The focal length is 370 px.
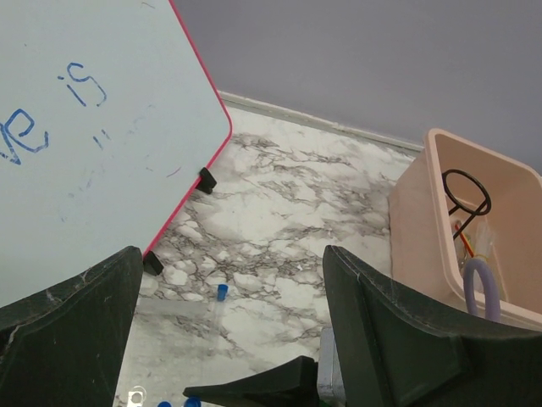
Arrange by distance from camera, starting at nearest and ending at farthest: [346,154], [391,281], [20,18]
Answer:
1. [391,281]
2. [20,18]
3. [346,154]

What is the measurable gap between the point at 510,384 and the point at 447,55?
0.717 meters

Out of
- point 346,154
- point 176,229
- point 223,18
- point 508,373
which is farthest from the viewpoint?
point 346,154

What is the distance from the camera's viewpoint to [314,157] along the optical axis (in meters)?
0.670

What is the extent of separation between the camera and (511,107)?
0.750 m

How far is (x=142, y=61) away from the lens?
1.403ft

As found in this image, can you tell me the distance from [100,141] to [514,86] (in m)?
0.736

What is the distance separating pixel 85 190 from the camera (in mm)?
363

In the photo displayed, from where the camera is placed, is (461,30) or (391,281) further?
(461,30)

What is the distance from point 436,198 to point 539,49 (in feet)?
1.272

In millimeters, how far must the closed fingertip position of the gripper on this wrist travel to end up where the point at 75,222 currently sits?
272

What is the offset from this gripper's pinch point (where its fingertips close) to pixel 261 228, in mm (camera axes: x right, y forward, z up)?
(0, 391, -16)

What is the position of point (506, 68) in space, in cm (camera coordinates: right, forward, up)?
(42.3, 67.7, 24.3)

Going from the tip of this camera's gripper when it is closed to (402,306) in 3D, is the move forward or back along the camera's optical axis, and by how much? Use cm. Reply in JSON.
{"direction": "back", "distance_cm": 6.2}

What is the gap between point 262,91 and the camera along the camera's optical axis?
2.307ft

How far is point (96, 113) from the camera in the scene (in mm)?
375

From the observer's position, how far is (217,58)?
2.104 feet

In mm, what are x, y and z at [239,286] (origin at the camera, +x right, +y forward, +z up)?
(-42, 475, -107)

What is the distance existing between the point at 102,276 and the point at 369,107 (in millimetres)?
715

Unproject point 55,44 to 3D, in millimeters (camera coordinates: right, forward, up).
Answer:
(-206, 338, 152)

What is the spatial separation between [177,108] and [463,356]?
1.547ft

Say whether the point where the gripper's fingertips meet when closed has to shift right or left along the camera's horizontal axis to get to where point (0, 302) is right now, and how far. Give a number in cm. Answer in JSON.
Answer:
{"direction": "left", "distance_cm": 21.4}

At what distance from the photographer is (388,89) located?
2.322 feet

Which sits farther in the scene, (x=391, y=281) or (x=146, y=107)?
(x=146, y=107)

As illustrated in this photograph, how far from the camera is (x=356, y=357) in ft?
0.351

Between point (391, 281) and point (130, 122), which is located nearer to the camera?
point (391, 281)

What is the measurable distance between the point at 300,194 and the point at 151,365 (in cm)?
33.9
